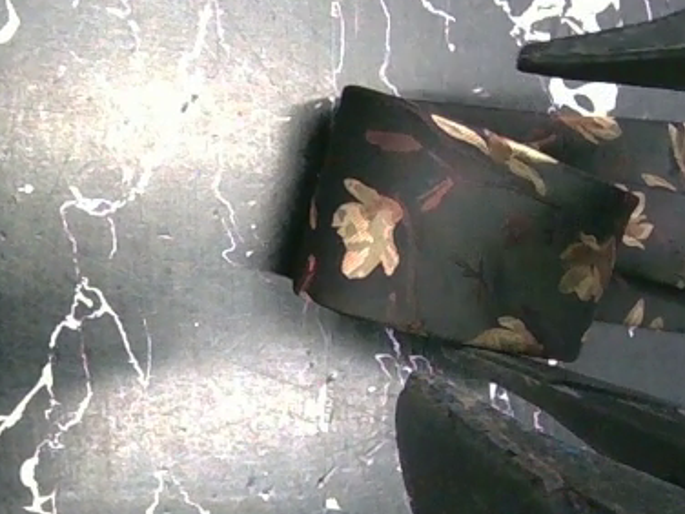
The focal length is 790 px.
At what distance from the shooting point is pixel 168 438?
257 mm

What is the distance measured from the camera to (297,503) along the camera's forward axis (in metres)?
0.276

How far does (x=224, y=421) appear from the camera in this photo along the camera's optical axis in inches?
10.42

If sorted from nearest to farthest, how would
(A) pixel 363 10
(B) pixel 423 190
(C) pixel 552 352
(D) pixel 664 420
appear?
(D) pixel 664 420
(B) pixel 423 190
(C) pixel 552 352
(A) pixel 363 10

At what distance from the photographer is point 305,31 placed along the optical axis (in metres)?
0.270

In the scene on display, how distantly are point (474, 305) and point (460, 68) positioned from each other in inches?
3.78

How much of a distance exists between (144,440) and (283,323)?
0.061m

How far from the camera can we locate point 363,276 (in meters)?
0.232

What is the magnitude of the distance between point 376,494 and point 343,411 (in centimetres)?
3.4

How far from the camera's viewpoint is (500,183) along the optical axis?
232mm

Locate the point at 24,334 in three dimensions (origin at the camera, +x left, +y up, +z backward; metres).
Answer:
(0.101, -0.025, -0.238)

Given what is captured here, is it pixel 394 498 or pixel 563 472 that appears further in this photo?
pixel 394 498

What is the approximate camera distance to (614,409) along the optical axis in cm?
21.3

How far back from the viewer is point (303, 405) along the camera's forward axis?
276 millimetres

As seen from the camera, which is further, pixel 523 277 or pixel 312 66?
pixel 312 66

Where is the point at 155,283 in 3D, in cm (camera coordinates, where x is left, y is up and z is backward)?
(6.1, -0.9, -25.4)

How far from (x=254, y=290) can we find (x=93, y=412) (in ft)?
0.221

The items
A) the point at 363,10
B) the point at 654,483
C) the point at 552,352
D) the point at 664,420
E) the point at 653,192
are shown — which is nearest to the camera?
the point at 654,483

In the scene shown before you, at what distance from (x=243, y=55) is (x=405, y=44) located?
5.8 cm

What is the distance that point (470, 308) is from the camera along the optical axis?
239 mm

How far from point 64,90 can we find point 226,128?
0.054m

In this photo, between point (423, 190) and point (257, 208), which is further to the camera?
point (257, 208)

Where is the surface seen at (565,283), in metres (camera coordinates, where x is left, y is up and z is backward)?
(-0.064, -0.008, -0.252)
